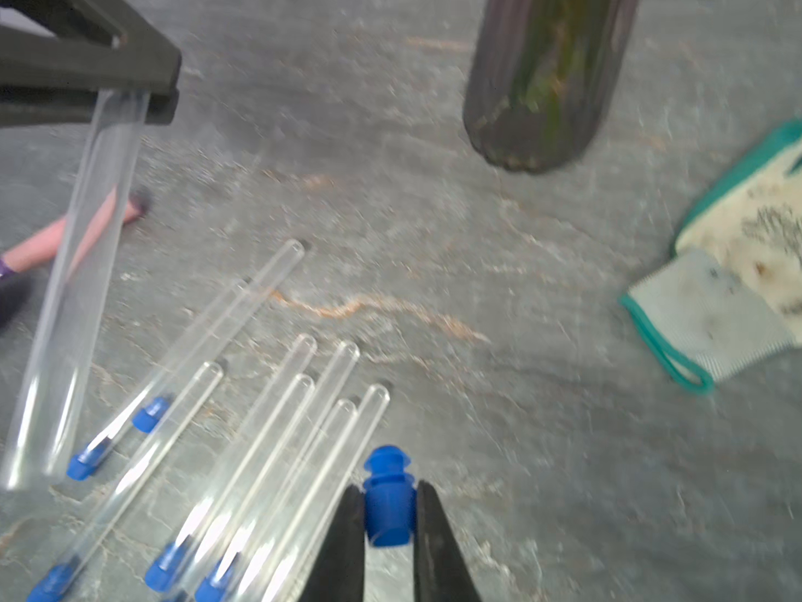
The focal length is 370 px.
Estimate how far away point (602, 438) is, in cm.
21.8
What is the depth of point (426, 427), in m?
0.232
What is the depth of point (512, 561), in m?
0.203
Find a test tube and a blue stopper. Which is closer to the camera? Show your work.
Test tube: pixel (54, 584), depth ~ 21.7 cm
Blue stopper: pixel (390, 499), depth ~ 8.6 cm
Comparison: 8.6 < 21.7
Answer: blue stopper
